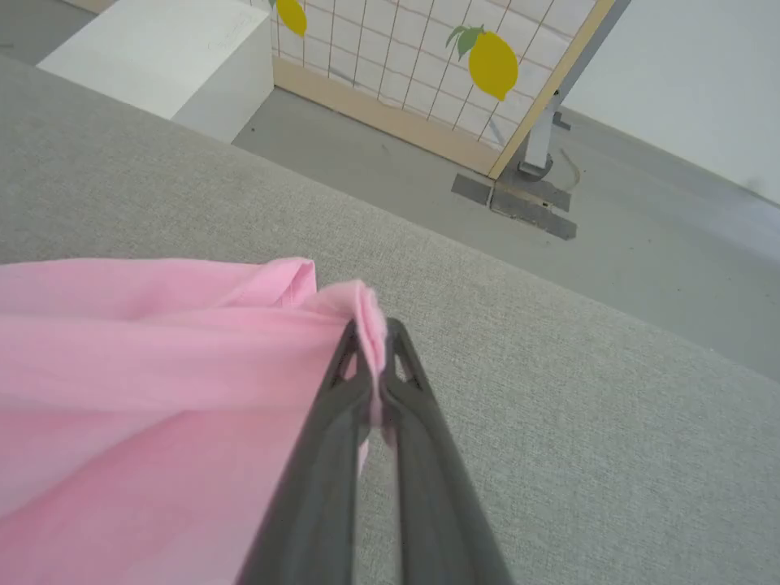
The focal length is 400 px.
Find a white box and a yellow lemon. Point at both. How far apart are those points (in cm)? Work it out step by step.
White box: pixel (166, 49), depth ≈ 59.8 cm
Yellow lemon: pixel (494, 62), depth ≈ 59.7 cm
Offset in the image plane ≈ 49.7 cm
Depth offset = 59.8 - 59.7 = 0.1 cm
Distance = sqrt(offset in the image plane^2 + depth offset^2) = sqrt(49.7^2 + 0.1^2) = 49.7 cm
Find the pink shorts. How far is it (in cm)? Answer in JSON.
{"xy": [85, 390], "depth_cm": 15.6}
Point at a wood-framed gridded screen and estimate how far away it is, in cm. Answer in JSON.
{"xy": [410, 49], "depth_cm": 63.0}
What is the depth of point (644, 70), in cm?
64.2
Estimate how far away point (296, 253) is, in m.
0.242
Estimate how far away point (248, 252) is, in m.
0.235
